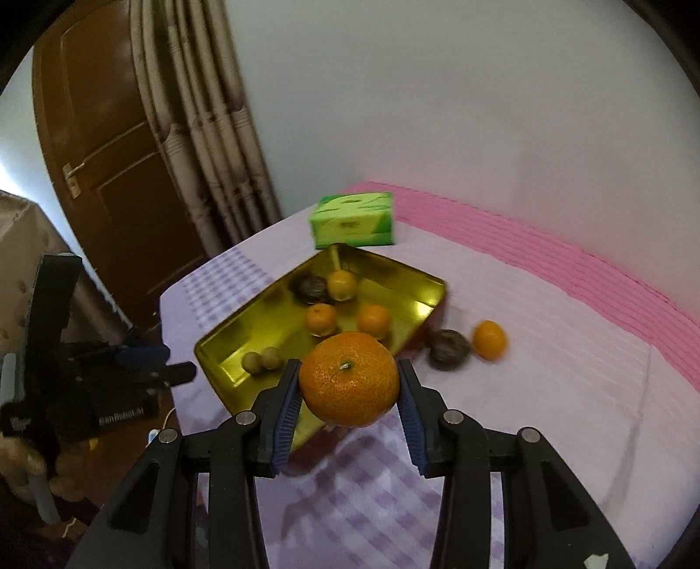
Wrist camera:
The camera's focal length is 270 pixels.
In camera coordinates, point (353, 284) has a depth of 34 centimetres.
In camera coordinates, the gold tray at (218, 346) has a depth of 29 centimetres.
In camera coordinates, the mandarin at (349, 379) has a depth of 9 centimetres.
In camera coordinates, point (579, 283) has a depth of 29 centimetres.
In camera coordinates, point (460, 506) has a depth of 4 centimetres.
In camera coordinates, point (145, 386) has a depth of 12 centimetres.
